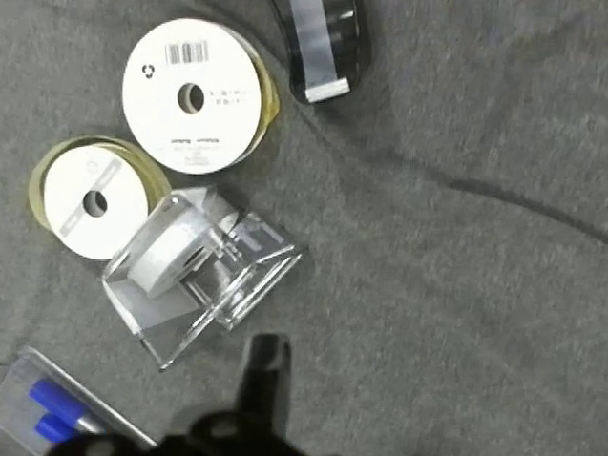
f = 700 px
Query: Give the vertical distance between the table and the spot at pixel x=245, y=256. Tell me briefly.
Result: It's 7.9 cm up.
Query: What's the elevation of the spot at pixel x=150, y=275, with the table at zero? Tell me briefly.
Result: Its height is 8.3 cm.
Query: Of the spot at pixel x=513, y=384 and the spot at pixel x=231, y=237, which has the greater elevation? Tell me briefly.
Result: It's the spot at pixel x=231, y=237.
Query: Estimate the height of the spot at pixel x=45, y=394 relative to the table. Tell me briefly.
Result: Its height is 1.6 cm.
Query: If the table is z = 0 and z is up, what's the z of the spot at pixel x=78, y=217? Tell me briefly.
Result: Its height is 2.1 cm.
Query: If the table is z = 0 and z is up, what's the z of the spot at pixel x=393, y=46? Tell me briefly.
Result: Its height is 0.0 cm.
